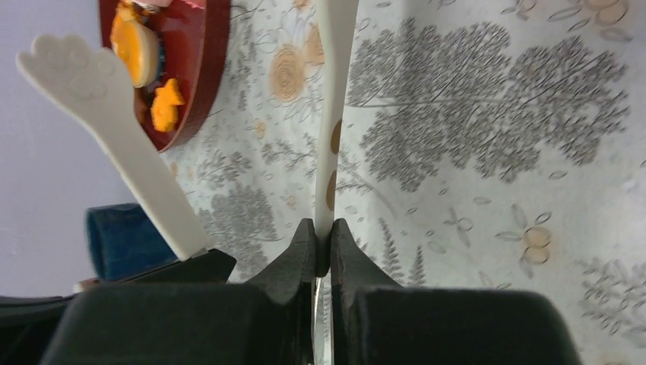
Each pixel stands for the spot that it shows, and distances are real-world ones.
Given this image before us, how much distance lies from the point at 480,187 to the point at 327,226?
0.082m

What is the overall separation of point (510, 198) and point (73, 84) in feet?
0.711

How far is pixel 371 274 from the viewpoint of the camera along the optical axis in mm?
84

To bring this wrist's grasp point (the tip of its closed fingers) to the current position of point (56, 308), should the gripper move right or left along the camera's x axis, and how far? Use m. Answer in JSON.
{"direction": "left", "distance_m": 0.111}

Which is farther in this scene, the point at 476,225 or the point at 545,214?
the point at 476,225

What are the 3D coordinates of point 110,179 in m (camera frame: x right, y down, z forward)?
(-0.346, -0.010, 0.523)

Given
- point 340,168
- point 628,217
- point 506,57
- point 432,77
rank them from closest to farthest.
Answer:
1. point 628,217
2. point 506,57
3. point 432,77
4. point 340,168

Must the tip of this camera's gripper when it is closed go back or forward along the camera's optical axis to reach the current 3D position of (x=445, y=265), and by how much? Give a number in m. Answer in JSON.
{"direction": "forward", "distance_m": 0.025}

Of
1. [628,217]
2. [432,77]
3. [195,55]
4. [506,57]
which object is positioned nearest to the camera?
[628,217]

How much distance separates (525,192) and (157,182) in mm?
177

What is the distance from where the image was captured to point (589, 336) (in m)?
0.135

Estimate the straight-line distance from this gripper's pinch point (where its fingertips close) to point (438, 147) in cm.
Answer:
7.3

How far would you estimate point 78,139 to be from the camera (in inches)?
19.46

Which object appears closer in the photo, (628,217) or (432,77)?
(628,217)

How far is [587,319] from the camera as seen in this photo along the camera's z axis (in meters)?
0.134

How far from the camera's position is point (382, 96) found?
18.7 cm

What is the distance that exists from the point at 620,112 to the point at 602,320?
8.2 centimetres

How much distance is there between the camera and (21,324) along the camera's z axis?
127mm

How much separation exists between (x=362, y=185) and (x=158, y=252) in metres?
0.300

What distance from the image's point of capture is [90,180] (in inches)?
19.88

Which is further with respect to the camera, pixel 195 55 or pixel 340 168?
pixel 195 55

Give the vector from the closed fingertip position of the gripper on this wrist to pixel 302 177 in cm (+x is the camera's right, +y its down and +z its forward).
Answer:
(-1.7, -2.5, 9.4)

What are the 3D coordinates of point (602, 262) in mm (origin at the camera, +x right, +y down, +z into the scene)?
(109, 30, 129)

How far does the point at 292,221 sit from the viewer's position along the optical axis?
257 millimetres

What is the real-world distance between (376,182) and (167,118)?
0.875 feet

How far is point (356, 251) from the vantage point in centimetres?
10.2

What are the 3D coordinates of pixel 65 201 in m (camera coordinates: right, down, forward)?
(-0.387, 0.022, 0.483)
